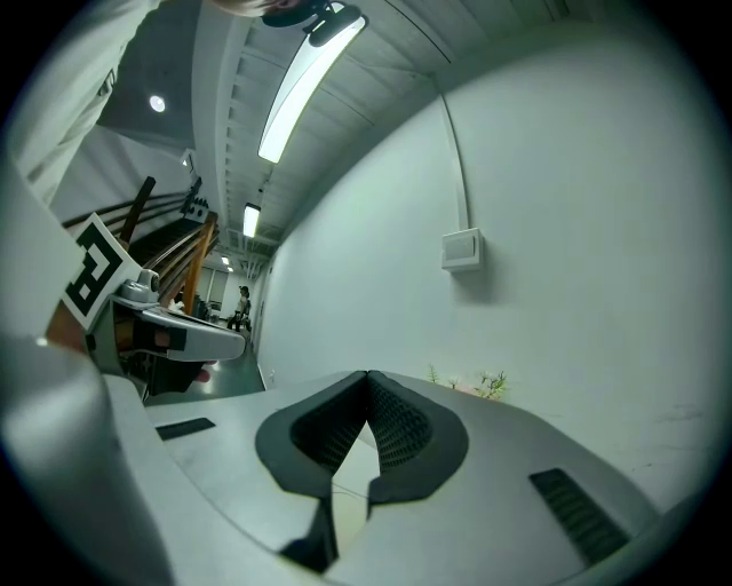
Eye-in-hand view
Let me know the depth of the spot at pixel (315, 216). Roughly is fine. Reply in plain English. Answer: Close to 58 inches.
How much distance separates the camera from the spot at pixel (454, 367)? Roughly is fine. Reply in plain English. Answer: Approximately 13 inches.
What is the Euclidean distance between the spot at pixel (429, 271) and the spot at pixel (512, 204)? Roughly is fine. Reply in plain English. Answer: ~10 inches
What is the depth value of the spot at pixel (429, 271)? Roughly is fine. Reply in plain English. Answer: 18 inches.
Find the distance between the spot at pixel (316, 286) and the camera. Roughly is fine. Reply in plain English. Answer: 42 inches from the camera.
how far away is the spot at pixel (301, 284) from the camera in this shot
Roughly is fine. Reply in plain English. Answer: About 52 inches from the camera.
